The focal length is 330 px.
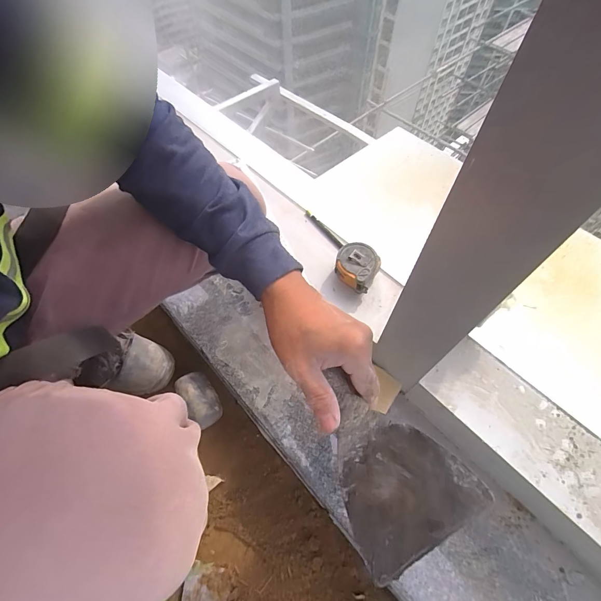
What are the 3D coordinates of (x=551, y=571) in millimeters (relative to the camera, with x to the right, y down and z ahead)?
(332, 358, 433)

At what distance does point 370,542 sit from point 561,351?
7.047 ft

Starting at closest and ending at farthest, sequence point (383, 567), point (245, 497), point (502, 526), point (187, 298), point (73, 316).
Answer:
point (383, 567) < point (73, 316) < point (502, 526) < point (245, 497) < point (187, 298)

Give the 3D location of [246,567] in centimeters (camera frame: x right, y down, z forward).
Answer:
(-8.4, 41.8, 51.4)

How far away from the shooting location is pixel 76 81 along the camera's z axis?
286mm

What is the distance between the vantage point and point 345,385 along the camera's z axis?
27.9 cm

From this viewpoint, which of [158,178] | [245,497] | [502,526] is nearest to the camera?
[158,178]

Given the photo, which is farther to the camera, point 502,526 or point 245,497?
point 245,497

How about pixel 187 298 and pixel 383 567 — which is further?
pixel 187 298

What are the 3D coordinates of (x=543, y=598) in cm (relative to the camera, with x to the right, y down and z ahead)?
(31.1, 38.3, 42.2)

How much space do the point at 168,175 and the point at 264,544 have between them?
0.56 meters

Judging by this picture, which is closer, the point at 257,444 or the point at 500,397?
the point at 500,397

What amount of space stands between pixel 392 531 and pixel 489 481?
0.37 meters

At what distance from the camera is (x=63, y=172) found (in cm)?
32.3

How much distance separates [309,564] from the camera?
0.50 metres

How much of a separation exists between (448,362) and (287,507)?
36.1 cm

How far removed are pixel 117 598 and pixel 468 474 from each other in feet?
0.70

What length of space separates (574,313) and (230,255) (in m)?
2.15

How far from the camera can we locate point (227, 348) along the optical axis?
59.5 cm

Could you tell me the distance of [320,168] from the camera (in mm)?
1108

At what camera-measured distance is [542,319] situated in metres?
1.86

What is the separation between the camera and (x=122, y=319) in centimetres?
39.8

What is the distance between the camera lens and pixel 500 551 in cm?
44.5
